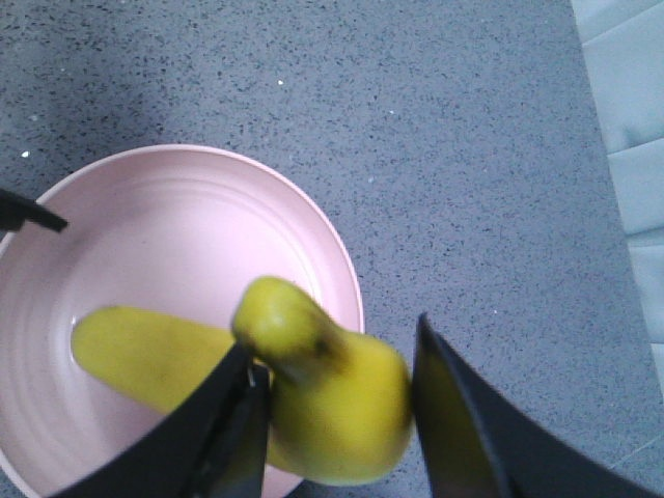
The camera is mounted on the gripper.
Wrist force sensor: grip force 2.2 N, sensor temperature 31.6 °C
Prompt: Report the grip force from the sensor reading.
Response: The grip force is 2.2 N.

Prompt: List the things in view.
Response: Plate, pear-shaped item, long rounded item, dark gripper, speckled grey surface, pale seamed material

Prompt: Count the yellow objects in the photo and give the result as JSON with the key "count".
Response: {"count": 2}

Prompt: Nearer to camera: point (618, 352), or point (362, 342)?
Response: Point (362, 342).

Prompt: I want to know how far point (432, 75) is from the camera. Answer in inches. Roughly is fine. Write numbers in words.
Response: Sixteen inches.

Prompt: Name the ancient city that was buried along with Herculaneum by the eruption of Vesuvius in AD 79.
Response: The city was Pompeii.

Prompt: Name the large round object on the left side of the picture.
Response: It is a pink plate.

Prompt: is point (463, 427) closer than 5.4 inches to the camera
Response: Yes.

